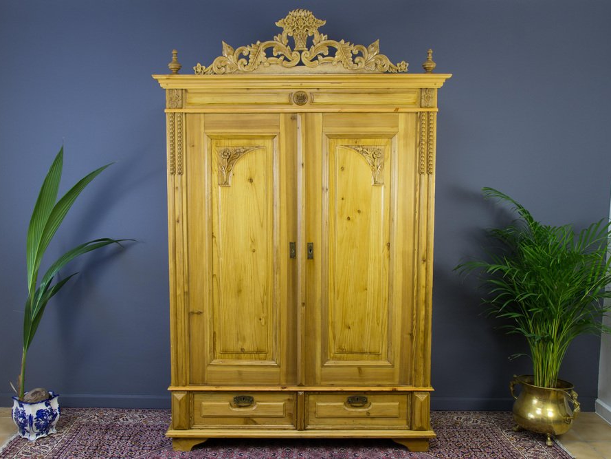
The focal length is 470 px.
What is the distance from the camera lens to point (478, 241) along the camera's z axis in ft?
9.50

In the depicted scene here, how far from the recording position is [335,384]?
7.96 ft

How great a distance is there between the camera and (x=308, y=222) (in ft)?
7.74

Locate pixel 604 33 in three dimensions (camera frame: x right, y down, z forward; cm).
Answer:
(178, -117, 283)

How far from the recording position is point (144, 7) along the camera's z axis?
281cm

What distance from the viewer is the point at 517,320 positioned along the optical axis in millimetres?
2697

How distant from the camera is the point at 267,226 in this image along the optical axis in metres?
2.37

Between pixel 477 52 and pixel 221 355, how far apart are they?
2.29 meters

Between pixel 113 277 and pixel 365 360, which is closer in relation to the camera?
pixel 365 360

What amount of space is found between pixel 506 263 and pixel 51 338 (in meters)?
2.77

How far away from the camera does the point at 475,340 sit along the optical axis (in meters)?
2.93

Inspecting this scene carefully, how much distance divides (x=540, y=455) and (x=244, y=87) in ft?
7.89

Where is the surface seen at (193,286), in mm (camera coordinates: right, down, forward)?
(-574, 292, 2389)

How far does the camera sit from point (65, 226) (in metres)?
2.88

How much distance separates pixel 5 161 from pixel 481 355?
3.18 m

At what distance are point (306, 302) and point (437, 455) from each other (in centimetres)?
104

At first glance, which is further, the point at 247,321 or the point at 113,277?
the point at 113,277

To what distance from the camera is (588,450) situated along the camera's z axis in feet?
8.21

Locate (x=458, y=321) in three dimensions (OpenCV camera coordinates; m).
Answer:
(0.95, 0.57, 2.92)

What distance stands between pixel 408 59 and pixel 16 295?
9.27 feet

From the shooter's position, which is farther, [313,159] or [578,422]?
[578,422]
